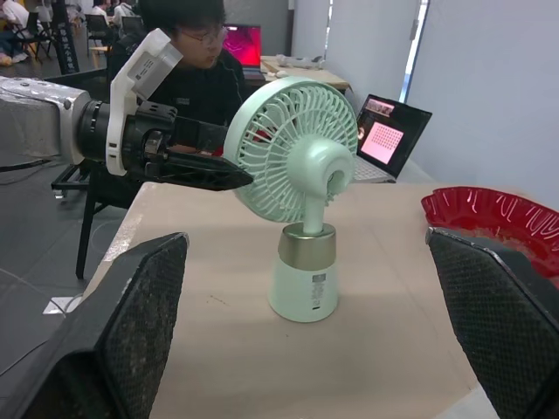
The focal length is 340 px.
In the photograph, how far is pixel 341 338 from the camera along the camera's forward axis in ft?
1.17

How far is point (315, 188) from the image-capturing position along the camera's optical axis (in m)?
0.31

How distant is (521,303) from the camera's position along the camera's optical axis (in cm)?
6.5

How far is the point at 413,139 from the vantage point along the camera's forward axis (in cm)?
96.6

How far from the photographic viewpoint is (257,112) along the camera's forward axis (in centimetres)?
28.4

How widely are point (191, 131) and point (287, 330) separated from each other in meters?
0.23

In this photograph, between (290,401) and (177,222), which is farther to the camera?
(177,222)

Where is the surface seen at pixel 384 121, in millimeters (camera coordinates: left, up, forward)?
(-324, 272, 1062)

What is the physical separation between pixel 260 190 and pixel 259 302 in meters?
0.15

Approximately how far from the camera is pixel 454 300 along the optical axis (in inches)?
3.44

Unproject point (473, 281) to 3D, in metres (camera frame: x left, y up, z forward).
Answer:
(-0.045, -0.017, 0.079)

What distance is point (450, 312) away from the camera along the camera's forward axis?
0.296 ft

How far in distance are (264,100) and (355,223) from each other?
0.33m

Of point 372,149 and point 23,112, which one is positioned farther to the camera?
point 372,149

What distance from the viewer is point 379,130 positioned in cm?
107.4

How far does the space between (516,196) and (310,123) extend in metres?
0.47

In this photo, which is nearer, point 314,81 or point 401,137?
point 314,81

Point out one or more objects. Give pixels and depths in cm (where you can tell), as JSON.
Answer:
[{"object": "person", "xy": [188, 52]}, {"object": "fan", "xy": [297, 175], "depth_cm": 30.5}]
